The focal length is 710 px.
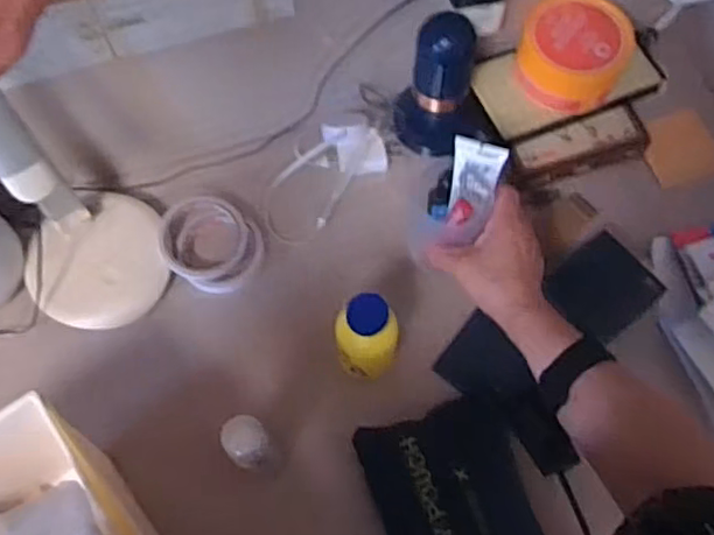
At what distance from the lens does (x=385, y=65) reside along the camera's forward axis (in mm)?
807

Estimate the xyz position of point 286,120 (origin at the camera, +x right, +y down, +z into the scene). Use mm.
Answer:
(-74, -154, 748)

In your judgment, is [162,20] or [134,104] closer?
[162,20]

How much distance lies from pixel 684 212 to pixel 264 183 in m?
0.473

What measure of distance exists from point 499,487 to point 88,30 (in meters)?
0.530

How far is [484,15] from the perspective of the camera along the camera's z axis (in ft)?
2.362

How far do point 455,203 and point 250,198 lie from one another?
9.97 inches

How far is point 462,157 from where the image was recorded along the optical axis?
613 mm

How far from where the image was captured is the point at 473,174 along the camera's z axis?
2.007 ft

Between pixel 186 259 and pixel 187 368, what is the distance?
116mm

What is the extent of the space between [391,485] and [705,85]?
0.619m

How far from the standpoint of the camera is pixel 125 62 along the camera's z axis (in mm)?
670

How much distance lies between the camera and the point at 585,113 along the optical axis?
2.558ft

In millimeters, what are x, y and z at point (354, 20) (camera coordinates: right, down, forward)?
(-3, -236, 682)

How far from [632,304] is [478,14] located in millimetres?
327

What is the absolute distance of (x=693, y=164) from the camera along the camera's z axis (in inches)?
31.68

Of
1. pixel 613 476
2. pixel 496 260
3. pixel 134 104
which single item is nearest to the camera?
pixel 613 476

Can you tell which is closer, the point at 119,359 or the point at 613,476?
the point at 613,476

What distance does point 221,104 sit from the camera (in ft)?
2.413

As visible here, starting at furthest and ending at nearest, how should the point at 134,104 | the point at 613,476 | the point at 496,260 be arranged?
the point at 134,104, the point at 496,260, the point at 613,476

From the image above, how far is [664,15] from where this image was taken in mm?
853

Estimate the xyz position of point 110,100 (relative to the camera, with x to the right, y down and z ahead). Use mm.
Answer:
(-244, -165, 704)

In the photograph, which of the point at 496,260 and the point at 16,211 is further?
the point at 16,211
